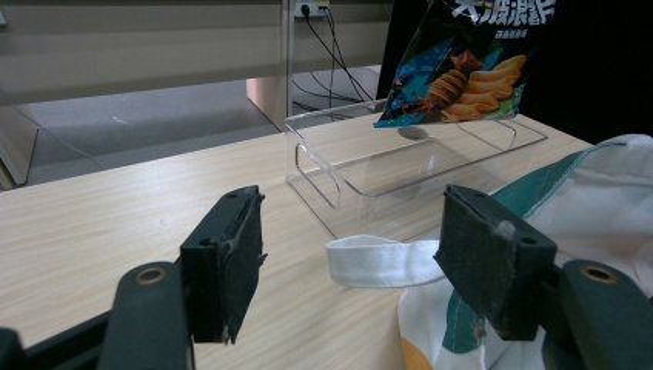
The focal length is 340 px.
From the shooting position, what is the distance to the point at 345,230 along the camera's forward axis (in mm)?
322

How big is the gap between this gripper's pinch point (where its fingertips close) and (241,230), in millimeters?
46

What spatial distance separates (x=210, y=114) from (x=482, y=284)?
2008 millimetres

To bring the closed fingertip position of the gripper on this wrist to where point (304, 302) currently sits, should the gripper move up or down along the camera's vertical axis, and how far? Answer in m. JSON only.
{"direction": "down", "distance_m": 0.087}

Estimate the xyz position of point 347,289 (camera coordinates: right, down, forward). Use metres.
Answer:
(0.017, 0.087, 0.282)

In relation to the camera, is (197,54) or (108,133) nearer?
(197,54)

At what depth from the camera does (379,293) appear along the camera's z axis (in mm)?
279

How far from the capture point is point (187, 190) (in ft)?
1.215

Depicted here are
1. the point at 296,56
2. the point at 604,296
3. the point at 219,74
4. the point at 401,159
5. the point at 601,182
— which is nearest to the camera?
the point at 604,296

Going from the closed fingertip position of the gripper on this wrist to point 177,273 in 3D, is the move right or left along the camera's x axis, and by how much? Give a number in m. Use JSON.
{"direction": "left", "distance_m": 0.038}

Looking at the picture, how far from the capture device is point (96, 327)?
0.058 m

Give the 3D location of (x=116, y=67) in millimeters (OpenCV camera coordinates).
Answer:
(-788, -443, 1244)

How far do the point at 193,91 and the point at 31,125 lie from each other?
85.0 centimetres

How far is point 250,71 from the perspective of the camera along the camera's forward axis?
153.4 cm

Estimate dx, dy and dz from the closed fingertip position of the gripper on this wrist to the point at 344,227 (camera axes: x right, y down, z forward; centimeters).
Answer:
(0.7, 3.3, 21.1)

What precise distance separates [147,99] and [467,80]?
2.114 meters

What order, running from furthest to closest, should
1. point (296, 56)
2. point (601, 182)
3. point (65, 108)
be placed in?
1. point (65, 108)
2. point (296, 56)
3. point (601, 182)

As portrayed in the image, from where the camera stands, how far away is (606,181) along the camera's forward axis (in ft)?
0.848

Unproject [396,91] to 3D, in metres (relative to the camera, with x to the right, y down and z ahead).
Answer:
(0.064, -0.086, 0.308)

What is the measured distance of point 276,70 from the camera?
160.3 cm

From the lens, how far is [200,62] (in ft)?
4.583

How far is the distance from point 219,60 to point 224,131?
1.383ft

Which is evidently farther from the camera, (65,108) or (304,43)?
(65,108)

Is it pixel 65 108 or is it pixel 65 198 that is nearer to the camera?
pixel 65 198

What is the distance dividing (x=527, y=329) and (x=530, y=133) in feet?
1.343

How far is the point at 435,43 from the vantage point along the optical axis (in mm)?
287

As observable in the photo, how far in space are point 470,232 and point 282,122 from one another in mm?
1758
